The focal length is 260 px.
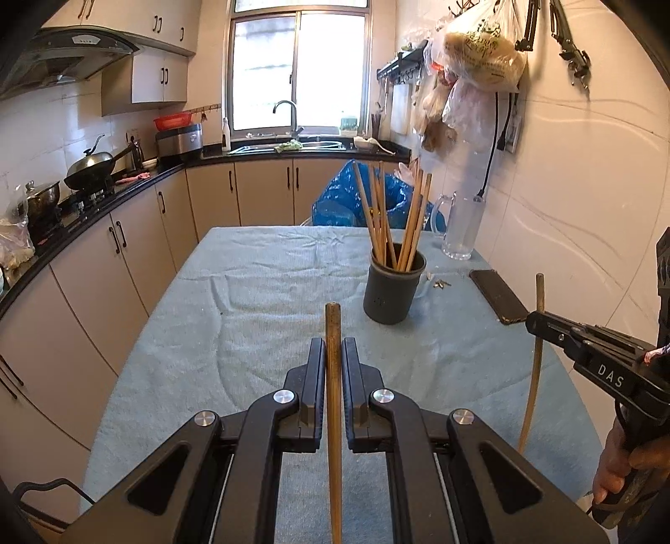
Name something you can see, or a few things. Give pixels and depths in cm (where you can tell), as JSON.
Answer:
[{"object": "stove counter", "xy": [84, 197]}, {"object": "blue bag", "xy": [349, 190], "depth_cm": 86.4}, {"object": "blue-clothed table", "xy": [260, 301], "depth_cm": 40.8}, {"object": "dark grey utensil cup", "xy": [392, 287], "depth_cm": 34.4}]

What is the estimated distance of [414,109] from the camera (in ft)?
3.647

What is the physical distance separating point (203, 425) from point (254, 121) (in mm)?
2271

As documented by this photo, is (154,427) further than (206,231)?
No

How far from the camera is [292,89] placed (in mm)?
1616

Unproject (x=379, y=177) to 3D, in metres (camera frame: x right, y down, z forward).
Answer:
(0.069, -0.151, 0.360)

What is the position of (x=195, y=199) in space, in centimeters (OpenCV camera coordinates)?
(-92.0, -52.9, 148.7)

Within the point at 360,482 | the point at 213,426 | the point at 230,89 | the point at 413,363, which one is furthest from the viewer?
the point at 230,89

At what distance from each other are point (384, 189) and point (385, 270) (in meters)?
0.121

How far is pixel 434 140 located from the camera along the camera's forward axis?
0.988 meters

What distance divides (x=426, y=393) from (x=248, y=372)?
226 millimetres

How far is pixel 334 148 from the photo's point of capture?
1461 millimetres

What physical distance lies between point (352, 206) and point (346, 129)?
1.292 meters

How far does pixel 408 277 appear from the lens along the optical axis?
33.2 cm

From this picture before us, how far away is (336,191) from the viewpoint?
0.841 meters

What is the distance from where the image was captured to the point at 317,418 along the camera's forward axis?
0.073 metres

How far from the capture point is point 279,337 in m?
0.350

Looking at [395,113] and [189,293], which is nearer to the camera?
[189,293]
